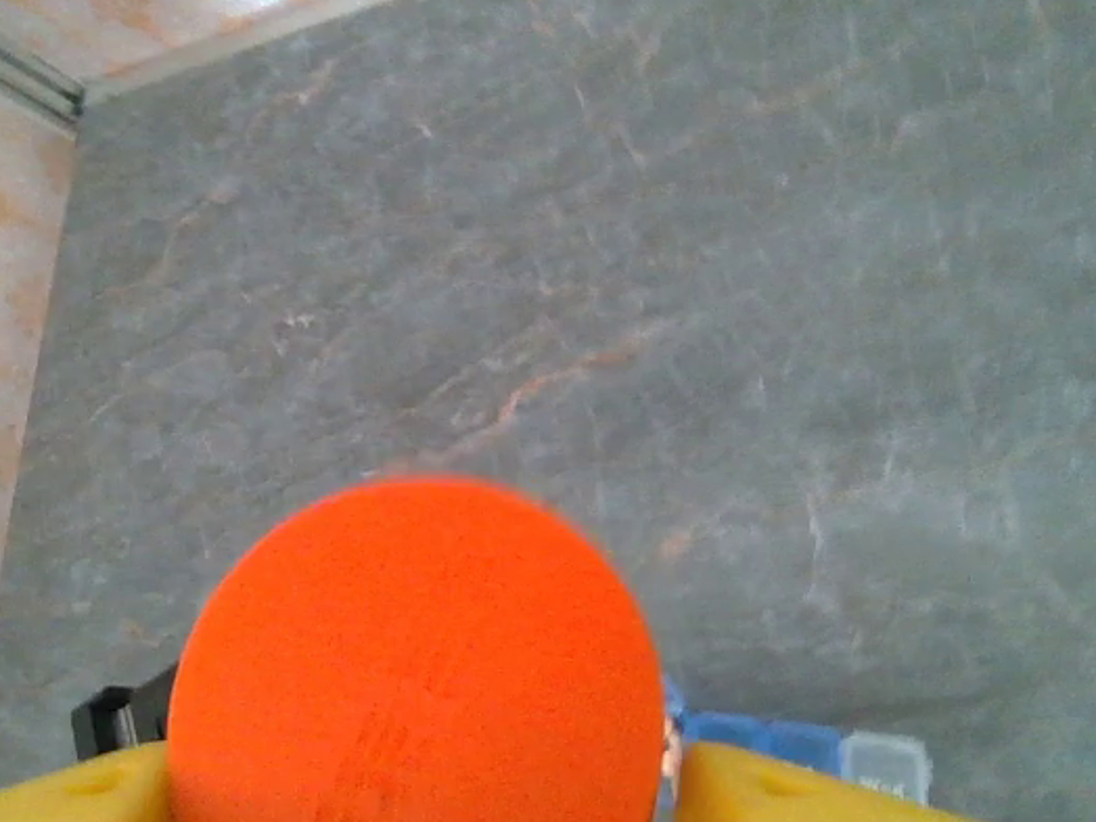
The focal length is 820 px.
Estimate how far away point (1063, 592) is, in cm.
29.8
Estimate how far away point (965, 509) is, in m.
0.319
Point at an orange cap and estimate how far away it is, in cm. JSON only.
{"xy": [415, 749], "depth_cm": 7.8}
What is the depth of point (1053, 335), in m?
0.313
